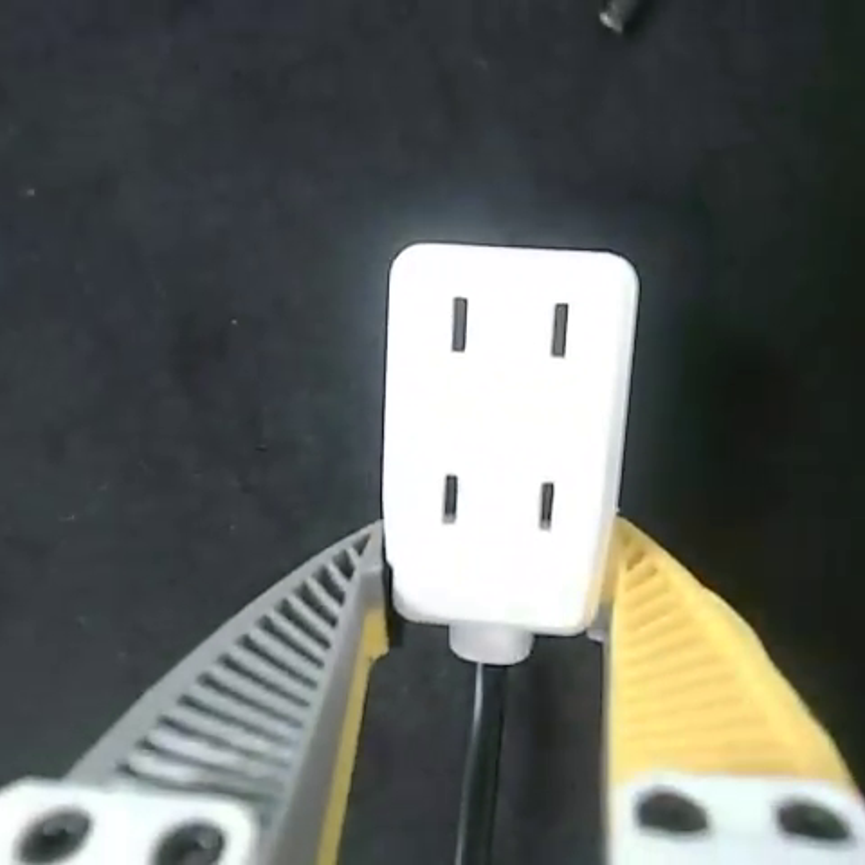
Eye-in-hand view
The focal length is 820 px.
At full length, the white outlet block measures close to 5 cm.
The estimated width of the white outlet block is 3 cm.
